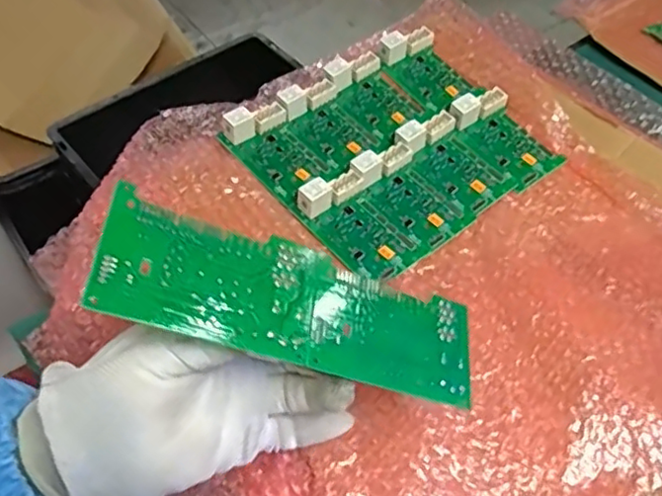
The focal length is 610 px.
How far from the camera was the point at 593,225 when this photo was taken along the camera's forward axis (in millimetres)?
493

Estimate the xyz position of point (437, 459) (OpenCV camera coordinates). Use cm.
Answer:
(6.2, 12.4, 36.0)

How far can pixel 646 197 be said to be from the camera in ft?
1.646

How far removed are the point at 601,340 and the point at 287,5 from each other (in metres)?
2.026

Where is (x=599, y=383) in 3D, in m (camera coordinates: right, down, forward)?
(0.169, 0.086, 0.387)

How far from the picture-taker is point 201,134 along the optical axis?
522 mm

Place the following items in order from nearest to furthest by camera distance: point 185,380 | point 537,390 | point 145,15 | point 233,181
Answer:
point 185,380 < point 537,390 < point 233,181 < point 145,15

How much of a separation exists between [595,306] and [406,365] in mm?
202

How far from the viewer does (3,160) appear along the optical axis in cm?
141.0

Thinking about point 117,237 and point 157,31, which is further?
point 157,31

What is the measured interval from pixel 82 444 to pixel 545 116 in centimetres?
45.3

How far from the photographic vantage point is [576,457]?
370 mm

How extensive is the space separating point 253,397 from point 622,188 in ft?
1.203

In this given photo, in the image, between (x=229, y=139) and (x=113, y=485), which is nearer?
(x=113, y=485)

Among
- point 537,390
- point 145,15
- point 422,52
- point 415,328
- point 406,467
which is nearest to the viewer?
point 415,328

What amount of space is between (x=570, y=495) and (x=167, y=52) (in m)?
1.303

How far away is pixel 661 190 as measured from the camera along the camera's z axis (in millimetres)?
505

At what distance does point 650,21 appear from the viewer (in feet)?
2.452

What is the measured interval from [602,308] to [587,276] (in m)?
0.030

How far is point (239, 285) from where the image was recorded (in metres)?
0.275

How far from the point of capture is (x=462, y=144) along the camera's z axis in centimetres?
53.5

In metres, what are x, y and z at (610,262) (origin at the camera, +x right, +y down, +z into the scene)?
(0.213, 0.011, 0.469)

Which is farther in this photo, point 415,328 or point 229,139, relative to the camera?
point 229,139
